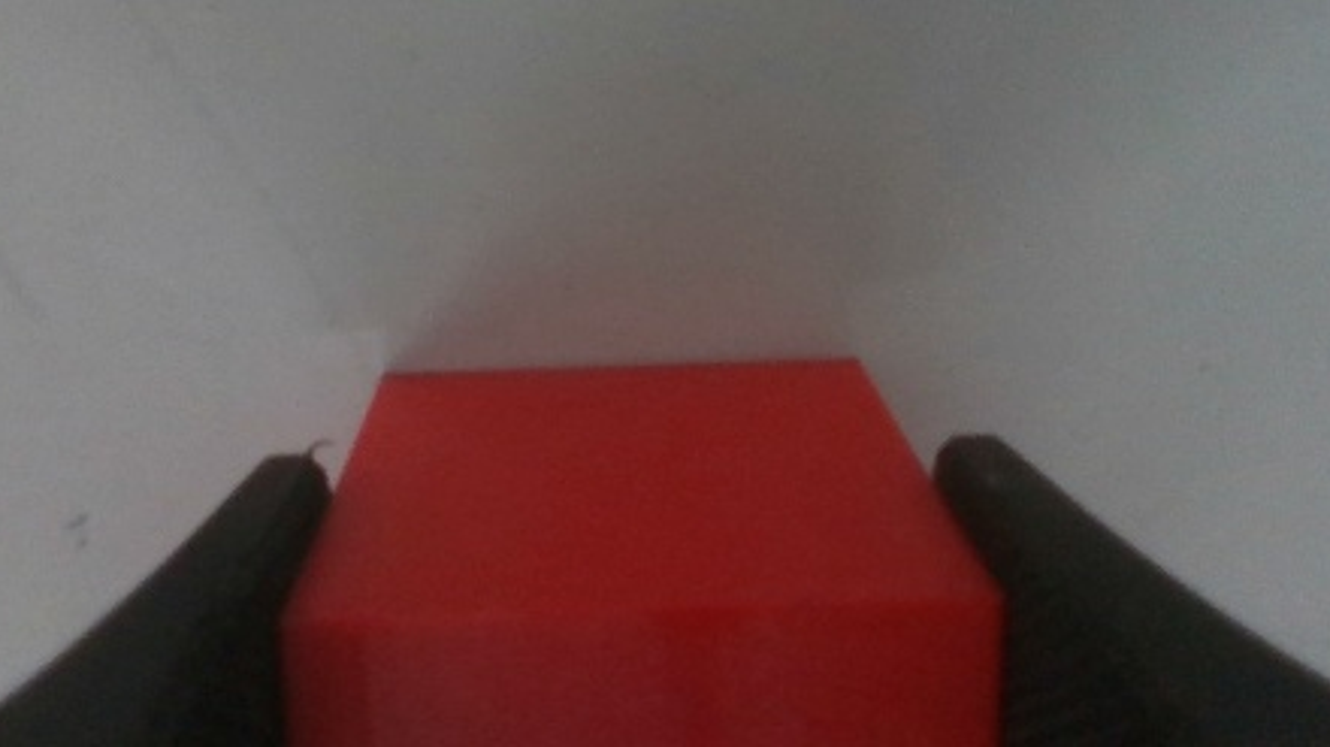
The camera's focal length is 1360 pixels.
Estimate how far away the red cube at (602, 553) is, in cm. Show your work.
Actual span ≈ 5.1 cm
Edge pixels: (312, 553), (974, 553)
Span in pixels = 974 − 312 = 662 px
Distance = focal length × actual span / span in pixels = 1360 × 5.1 / 662 = 10.5 cm
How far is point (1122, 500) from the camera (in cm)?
15.0
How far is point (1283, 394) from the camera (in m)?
0.149
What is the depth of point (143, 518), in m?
0.146
